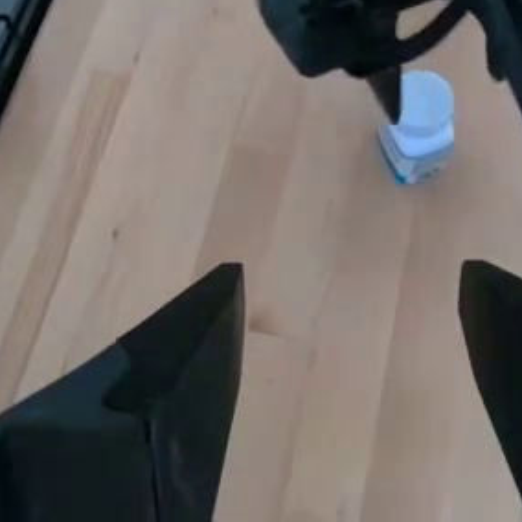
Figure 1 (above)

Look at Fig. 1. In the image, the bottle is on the right.
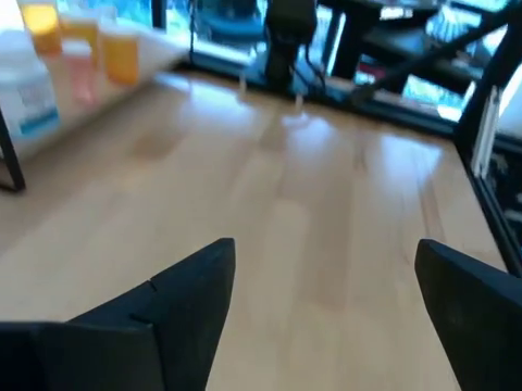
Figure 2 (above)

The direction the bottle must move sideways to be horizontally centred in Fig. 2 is right.
